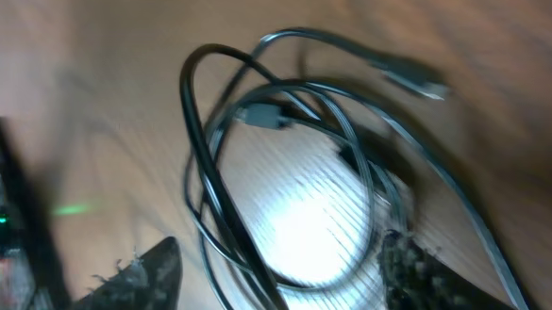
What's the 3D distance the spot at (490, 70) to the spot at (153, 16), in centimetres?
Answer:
about 23.7 cm
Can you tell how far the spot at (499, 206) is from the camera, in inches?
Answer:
about 4.7 in
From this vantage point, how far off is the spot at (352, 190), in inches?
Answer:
about 6.0 in
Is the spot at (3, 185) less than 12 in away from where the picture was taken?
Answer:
no
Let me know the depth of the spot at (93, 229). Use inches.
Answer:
about 12.0 in
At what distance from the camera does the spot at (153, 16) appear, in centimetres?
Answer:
about 24.7 cm
